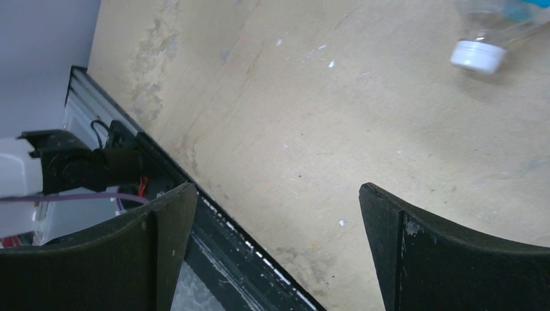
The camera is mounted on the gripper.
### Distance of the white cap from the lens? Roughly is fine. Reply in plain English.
The camera is 7 inches from the white cap.

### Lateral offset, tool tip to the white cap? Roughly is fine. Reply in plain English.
Probably 5 inches to the right.

